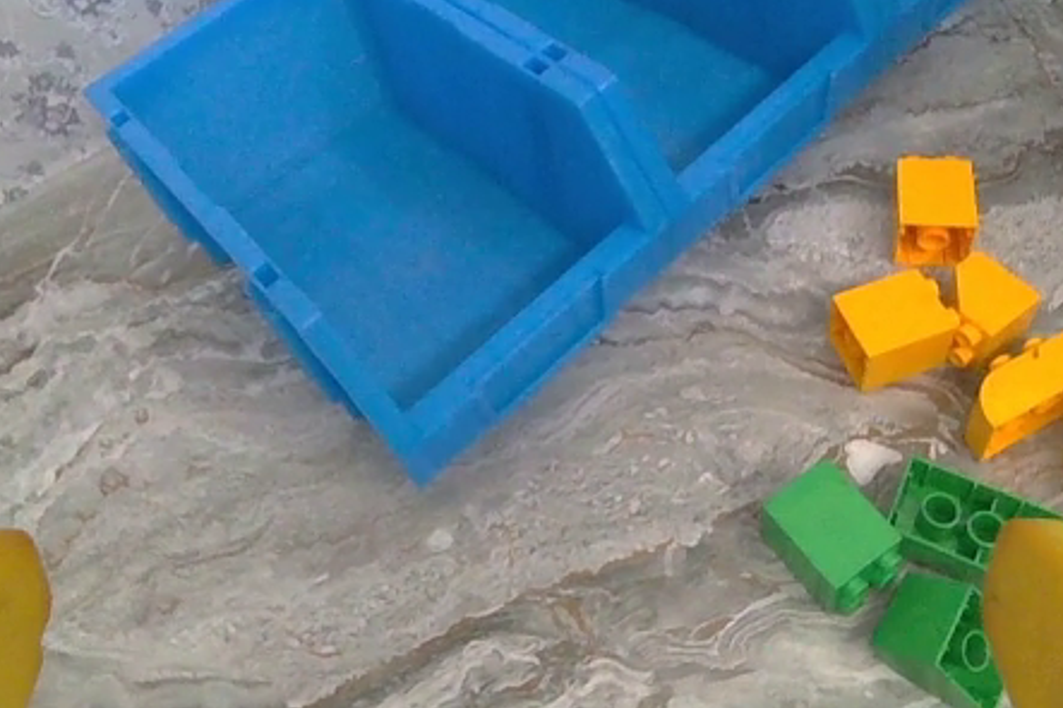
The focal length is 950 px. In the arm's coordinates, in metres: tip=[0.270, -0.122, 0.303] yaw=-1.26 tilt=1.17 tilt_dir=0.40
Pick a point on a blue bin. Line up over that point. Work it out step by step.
Blue bin: pixel (454, 128)
Going straight down, the gripper lands: below the image
Offset right in the image ~ -0.080 m
Offset up in the image ~ 0.337 m
Image right, in the arm's axes = (cos(yaw), sin(yaw)) = (cos(-1.26), sin(-1.26)) = (0.306, -0.952)
Image up, in the arm's axes = (-sin(yaw), cos(yaw)) = (0.952, 0.306)
Move = offset right * image right + offset up * image up = -0.080 * (0.306, -0.952) + 0.337 * (0.952, 0.306) = (0.296, 0.179) m
Target = tip + move = (0.270, -0.122) + (0.296, 0.179) = (0.566, 0.057) m
Distance to move = sqrt(0.296**2 + 0.179**2) = 0.346 m
Lined up already (within 0.02 m)? 0.346 >= 0.02, so no
